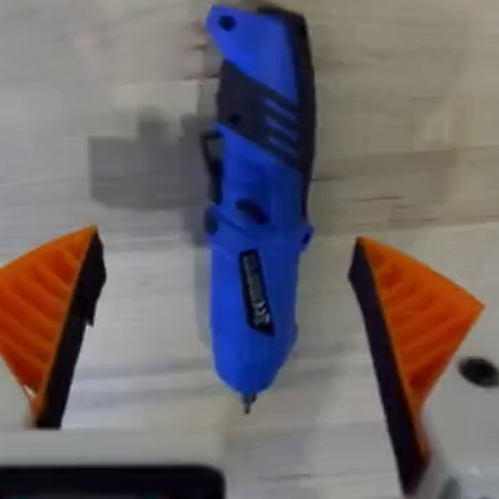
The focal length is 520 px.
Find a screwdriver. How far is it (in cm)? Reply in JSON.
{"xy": [253, 229], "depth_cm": 25.6}
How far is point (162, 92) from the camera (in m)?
0.268
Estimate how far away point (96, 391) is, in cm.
33.5
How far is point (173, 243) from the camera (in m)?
0.299
